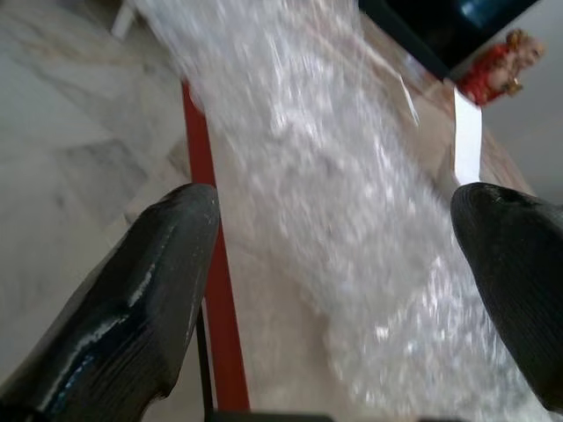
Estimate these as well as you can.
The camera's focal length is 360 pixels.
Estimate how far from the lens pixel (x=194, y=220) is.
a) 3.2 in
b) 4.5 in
a)

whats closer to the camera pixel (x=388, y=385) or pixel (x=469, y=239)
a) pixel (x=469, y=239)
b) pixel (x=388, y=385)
a)

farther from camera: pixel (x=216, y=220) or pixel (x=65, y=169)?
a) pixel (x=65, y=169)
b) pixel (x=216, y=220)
a)

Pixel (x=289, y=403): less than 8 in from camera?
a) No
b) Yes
b)

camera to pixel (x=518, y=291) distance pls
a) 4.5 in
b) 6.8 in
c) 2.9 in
c)

